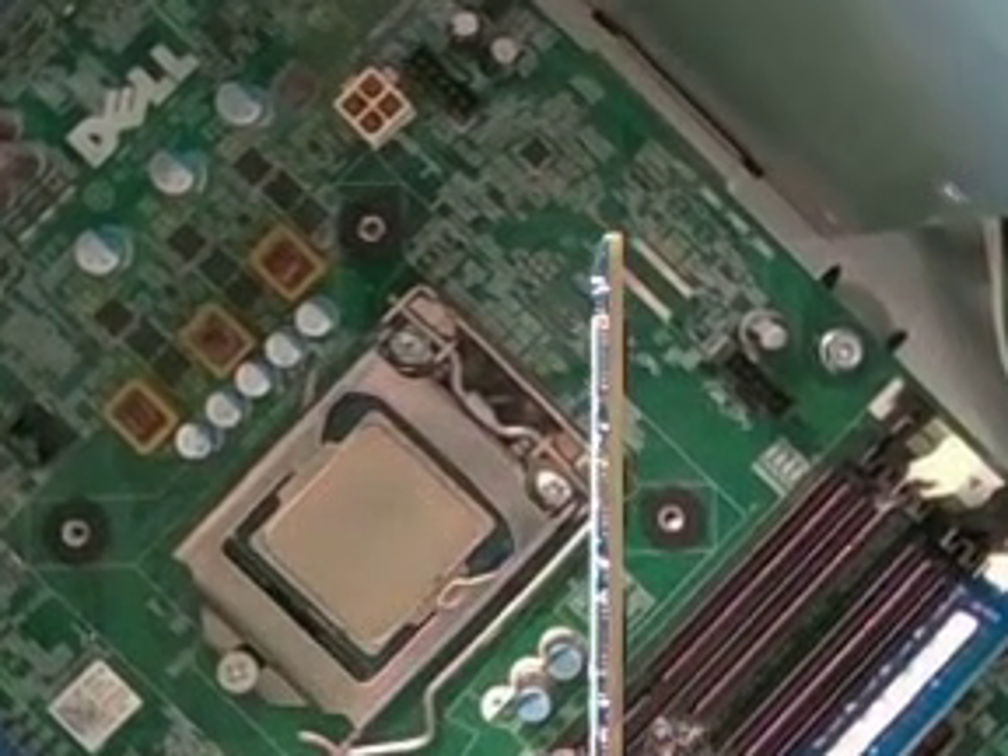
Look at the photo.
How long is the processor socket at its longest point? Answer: About 6.7 cm.
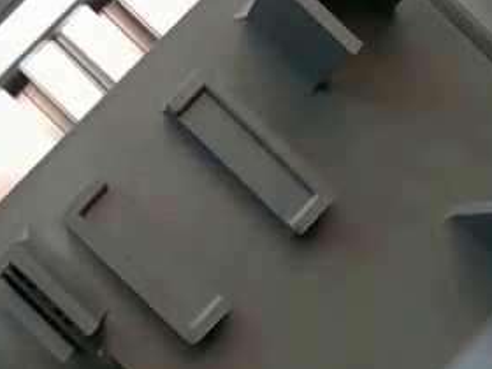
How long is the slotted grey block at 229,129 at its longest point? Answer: About 5.8 cm.
